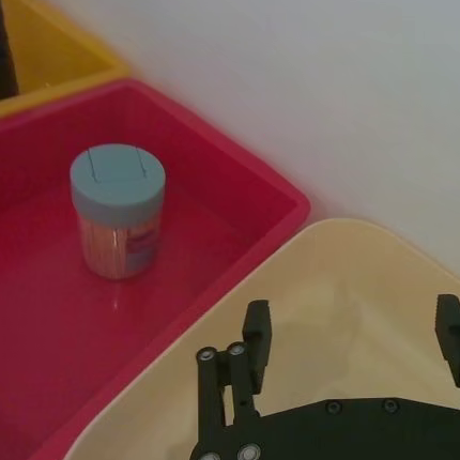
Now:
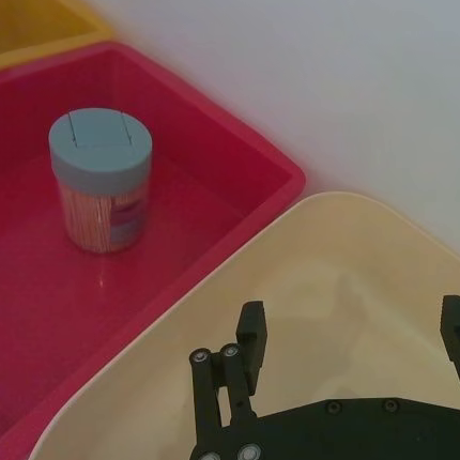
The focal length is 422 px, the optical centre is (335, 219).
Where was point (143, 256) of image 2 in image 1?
[156, 282]
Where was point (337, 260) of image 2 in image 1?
[342, 283]
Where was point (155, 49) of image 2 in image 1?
[167, 85]
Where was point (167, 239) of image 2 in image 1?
[179, 265]
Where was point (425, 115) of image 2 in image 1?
[422, 144]
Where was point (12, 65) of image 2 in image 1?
[36, 106]
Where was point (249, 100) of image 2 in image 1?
[256, 131]
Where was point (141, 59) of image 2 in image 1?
[154, 95]
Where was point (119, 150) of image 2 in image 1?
[135, 184]
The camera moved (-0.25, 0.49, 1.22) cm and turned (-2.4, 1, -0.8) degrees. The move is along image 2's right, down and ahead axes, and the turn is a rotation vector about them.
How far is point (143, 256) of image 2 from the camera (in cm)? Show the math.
Same point in image 1: (156, 282)
Lens distortion: small
With the camera's turn undone = (156, 282) rotated by (2.4, -1, 0.8) degrees = (147, 262)
Shift in y = 262 - 256 = 6 px, too small to triangulate
Estimated depth ≈ 27.2 cm
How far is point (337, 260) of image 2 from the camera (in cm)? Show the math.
Same point in image 1: (342, 283)
Lens distortion: small
With the camera's turn undone = (342, 283) rotated by (2.4, -1, 0.8) degrees = (334, 265)
Shift in y = 265 - 260 = 5 px, too small to triangulate
Estimated depth ≈ 31.2 cm
